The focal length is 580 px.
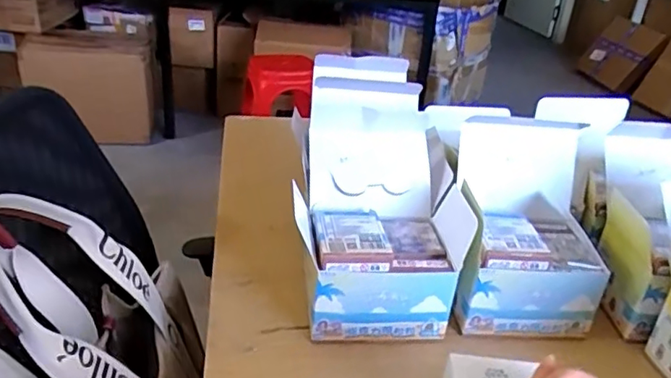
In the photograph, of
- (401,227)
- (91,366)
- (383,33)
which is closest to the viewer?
(91,366)

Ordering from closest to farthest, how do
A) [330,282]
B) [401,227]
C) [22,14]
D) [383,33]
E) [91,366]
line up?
1. [91,366]
2. [330,282]
3. [401,227]
4. [22,14]
5. [383,33]

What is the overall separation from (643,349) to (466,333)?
186mm

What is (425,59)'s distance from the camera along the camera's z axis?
257.6 centimetres

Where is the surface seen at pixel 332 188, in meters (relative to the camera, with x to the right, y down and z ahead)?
(-0.003, 0.000, 0.634)

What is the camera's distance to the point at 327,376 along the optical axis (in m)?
0.538

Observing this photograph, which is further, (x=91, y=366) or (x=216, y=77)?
(x=216, y=77)

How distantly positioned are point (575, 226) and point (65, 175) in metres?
0.581

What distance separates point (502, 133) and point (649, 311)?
0.771 ft

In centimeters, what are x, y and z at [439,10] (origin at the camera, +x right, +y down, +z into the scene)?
(43.3, -74.4, 241.1)

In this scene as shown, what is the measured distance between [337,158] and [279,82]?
5.223ft

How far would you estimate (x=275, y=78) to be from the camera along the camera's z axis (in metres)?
2.157

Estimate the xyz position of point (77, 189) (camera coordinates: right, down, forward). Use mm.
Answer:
(-304, 0, 680)

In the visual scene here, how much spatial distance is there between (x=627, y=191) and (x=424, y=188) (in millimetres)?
250

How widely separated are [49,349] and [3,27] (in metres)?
2.536

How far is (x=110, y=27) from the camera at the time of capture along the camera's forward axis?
2.608m

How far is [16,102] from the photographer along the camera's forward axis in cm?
58.9

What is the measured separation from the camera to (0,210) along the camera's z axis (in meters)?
0.503

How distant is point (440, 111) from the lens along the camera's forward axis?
2.606 ft

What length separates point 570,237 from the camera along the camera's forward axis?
2.069ft

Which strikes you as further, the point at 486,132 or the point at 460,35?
the point at 460,35

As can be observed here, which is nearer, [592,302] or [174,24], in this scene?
[592,302]

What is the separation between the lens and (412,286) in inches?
21.69
